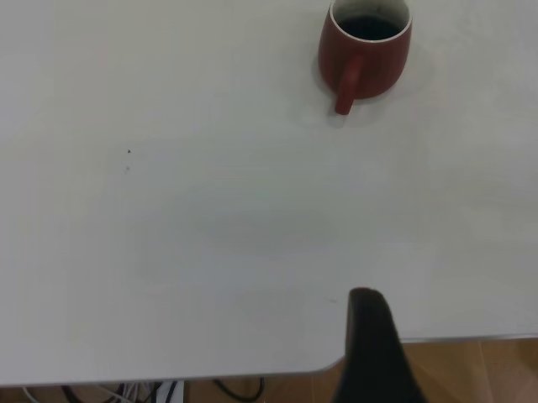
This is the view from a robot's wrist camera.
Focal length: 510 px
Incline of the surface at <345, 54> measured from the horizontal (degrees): 82
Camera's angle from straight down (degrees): 25
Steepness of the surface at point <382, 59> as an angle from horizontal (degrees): 85
